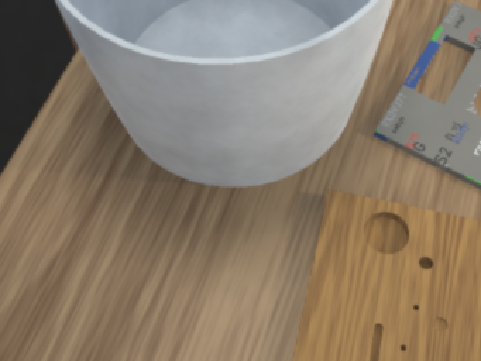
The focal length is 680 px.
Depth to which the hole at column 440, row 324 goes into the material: 0.3 cm
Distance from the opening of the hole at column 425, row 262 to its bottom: 1.1 cm
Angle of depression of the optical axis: 64°
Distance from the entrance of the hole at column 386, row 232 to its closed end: 1.1 cm
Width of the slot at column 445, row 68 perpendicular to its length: 3.0 cm
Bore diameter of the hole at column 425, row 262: 1.0 cm
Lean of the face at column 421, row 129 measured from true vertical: 90°
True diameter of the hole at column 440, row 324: 1.0 cm
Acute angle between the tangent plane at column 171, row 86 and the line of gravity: 2°
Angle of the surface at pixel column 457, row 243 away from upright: 90°
